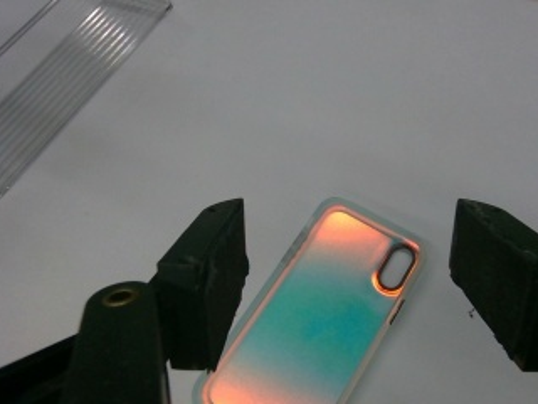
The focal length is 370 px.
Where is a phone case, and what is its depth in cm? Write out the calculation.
Pixel: (323, 320)
Opposite edges: (262, 289), (368, 363)
Apparent span = √((368 − 262)² + (363 − 289)²) = 129 px
True span ≈ 7.6 cm
Depth = focal length × true span ÷ apparent span = 370 × 7.6 ÷ 129 = 21.8 cm
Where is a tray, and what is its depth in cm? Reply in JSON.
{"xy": [44, 93], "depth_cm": 34.9}
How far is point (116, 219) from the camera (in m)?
0.271
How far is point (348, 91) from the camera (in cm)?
28.2
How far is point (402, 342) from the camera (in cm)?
19.9
